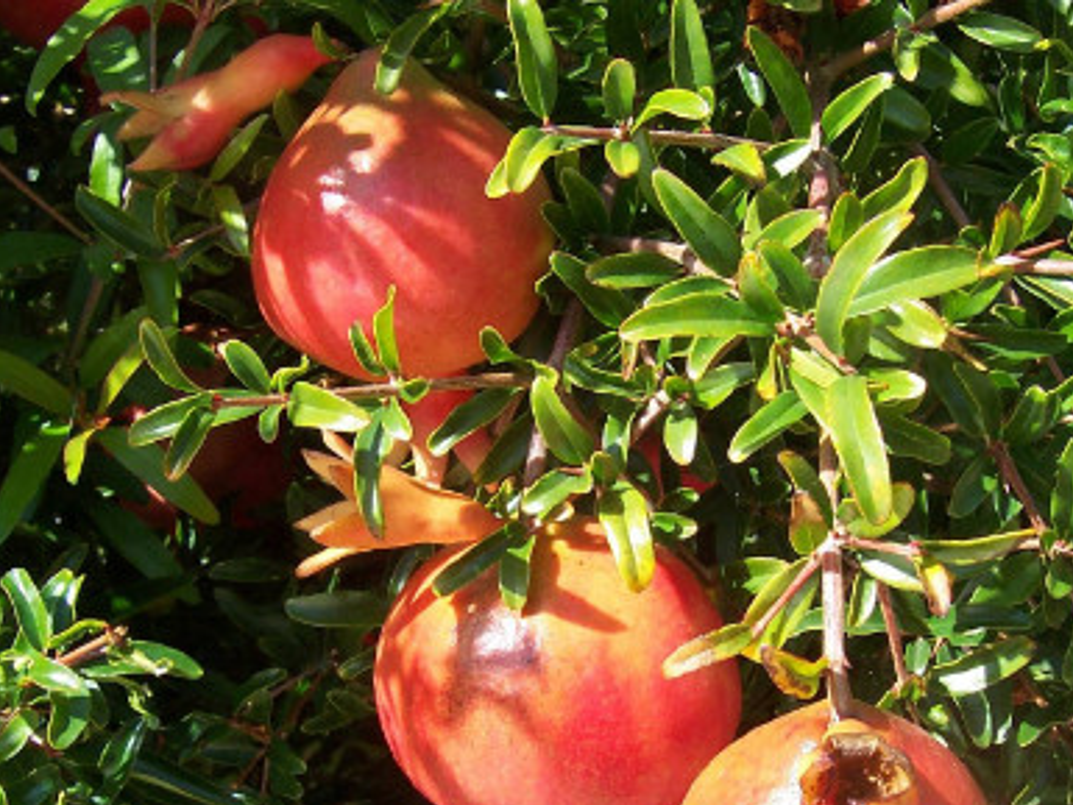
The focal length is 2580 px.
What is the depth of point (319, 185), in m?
0.534
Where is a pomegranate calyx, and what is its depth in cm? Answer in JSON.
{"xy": [854, 795], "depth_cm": 47.2}
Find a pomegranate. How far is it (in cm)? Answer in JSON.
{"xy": [553, 717], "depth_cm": 51.7}
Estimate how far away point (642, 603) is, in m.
0.526
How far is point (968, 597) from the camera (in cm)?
55.4
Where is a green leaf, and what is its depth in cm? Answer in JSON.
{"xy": [698, 318], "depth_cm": 49.7}
